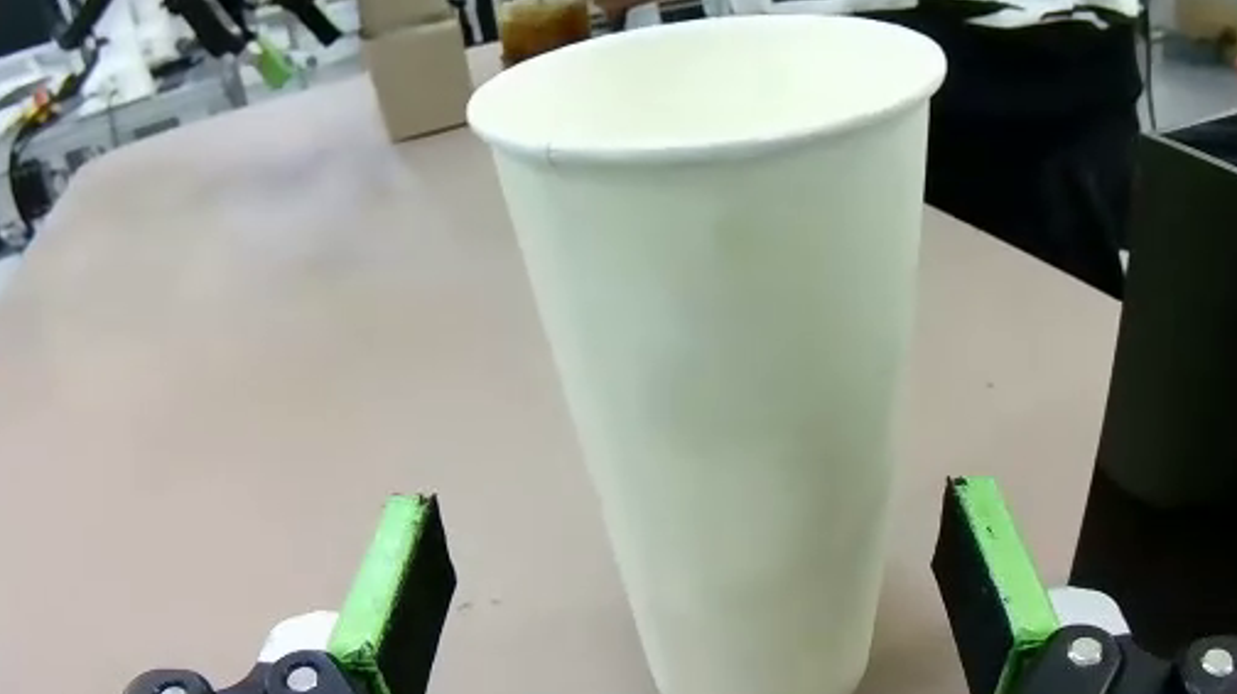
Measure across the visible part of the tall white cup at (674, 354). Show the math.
Actual size ≈ 15.1 cm
Opposite edges: (640, 642), (715, 21)
Size in pixels = √((715 − 640)² + (642 − 21)²) = 626 px
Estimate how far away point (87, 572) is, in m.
0.289
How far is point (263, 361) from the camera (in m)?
0.424
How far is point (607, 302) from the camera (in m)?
0.148
